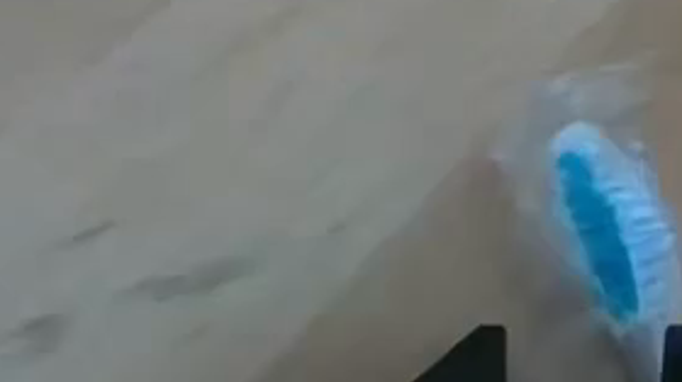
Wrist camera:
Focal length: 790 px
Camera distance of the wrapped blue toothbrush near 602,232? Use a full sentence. The wrapped blue toothbrush near 602,232 lies at roughly 4.4 inches from the camera.
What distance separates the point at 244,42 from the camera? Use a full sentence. The depth of the point at 244,42 is 4.8 inches.
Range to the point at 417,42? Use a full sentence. The distance from the camera to the point at 417,42 is 4.9 inches.
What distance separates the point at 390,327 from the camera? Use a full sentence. Judging by eye, the point at 390,327 is 4.4 inches from the camera.
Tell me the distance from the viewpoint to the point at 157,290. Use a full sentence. The camera's distance to the point at 157,290 comes out to 4.4 inches.
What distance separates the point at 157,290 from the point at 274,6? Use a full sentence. From the point at 157,290 to the point at 274,6 it is 1.8 inches.
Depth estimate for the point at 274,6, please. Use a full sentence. The distance from the camera to the point at 274,6 is 4.9 inches.
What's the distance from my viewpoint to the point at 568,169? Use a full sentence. The distance between the lens and the point at 568,169 is 4.6 inches.
